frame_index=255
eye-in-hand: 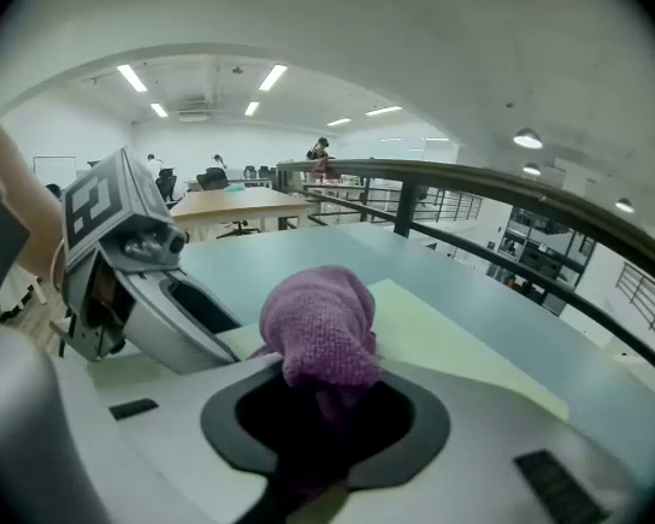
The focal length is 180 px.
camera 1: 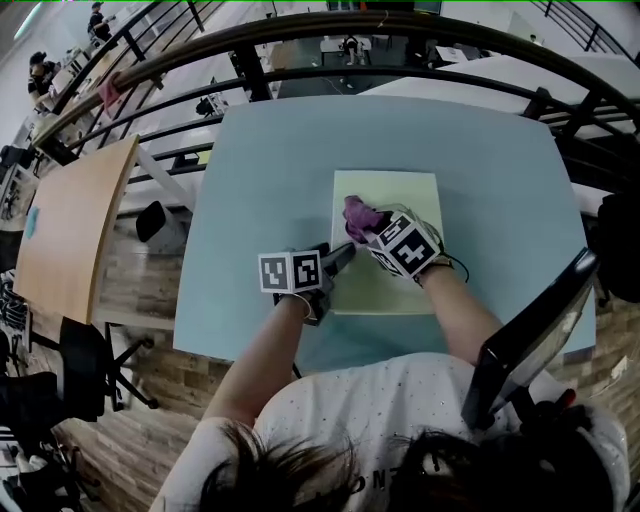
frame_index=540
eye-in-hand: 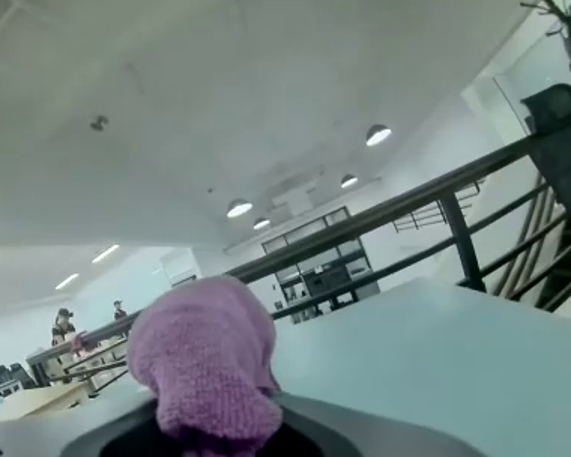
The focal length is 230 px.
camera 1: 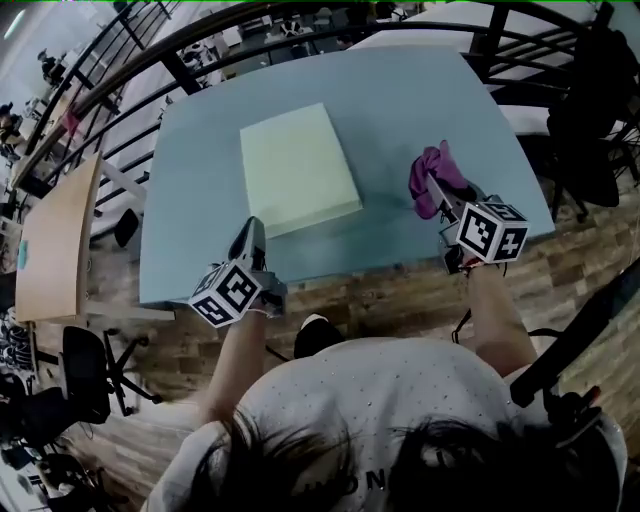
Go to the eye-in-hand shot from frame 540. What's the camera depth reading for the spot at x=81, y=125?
77.3 inches.
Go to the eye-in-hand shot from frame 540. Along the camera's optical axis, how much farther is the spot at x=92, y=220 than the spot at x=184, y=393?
84.9 inches.
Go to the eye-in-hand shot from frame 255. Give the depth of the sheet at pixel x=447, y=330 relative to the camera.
5.9 inches.
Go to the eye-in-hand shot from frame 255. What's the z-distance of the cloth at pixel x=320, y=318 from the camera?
3.1 inches.
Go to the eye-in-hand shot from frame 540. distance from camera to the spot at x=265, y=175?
201.8 inches.
